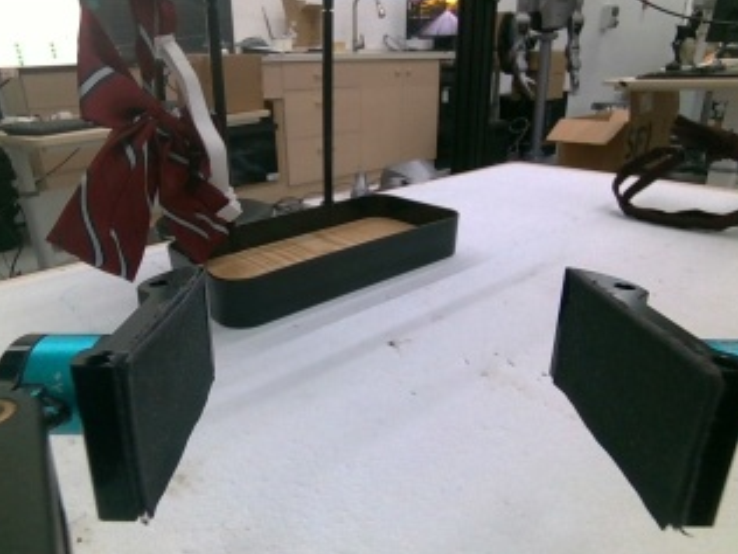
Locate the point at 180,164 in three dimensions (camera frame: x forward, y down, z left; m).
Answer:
(0.286, -0.065, 0.109)

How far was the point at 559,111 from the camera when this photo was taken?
377.8 cm

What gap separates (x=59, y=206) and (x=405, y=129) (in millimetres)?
2406

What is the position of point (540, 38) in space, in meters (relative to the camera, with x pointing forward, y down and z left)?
(3.258, -1.503, -1.076)

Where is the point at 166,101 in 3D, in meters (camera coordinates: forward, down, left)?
(0.291, -0.104, 0.120)

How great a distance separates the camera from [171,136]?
280mm

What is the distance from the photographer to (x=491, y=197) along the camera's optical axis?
558 mm

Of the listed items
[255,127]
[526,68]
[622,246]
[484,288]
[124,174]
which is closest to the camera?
[124,174]

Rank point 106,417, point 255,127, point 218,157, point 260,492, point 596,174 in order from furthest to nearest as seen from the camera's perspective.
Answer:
point 255,127, point 596,174, point 218,157, point 260,492, point 106,417

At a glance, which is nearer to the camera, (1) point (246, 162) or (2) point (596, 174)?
(2) point (596, 174)

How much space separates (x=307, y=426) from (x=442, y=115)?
374.9 centimetres

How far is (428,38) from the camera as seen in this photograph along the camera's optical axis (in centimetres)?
359.6

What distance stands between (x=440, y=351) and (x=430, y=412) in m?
0.050

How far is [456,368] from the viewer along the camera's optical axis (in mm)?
248

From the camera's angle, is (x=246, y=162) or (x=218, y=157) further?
(x=246, y=162)

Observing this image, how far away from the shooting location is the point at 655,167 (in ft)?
1.560

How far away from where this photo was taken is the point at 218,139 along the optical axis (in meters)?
0.293

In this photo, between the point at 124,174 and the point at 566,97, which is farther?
the point at 566,97

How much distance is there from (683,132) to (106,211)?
0.471 metres

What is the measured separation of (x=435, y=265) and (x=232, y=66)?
1.516m

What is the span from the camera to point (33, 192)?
60.60 inches

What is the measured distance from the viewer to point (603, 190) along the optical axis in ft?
1.902

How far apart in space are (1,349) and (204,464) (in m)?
0.161
